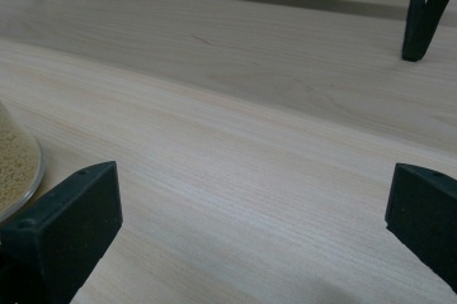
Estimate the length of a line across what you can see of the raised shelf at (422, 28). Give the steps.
True span ≈ 2.7 cm
Endpoints: (406, 21), (433, 33)
Span in pixels = √((433 - 406)² + (33 - 21)²) = 30 px
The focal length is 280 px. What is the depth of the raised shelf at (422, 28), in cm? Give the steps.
Distance = focal length · true span / span in pixels = 280 · 2.7 / 30 = 25.2 cm
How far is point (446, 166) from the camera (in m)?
0.192
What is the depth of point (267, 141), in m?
0.218
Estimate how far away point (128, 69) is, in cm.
30.8
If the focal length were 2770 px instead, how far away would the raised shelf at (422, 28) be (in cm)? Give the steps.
Distance = focal length · true span / span in pixels = 2770 · 2.7 / 30 = 249.3 cm
